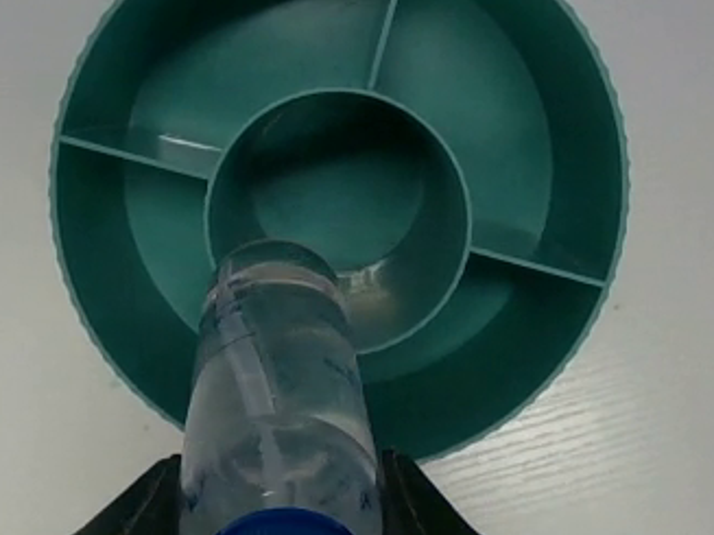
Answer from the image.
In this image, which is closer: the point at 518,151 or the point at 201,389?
point at 201,389

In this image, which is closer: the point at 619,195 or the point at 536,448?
point at 619,195

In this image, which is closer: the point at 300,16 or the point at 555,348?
point at 555,348

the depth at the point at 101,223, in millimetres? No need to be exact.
258

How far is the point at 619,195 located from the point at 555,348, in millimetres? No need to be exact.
45

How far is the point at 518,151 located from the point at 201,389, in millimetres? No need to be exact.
148

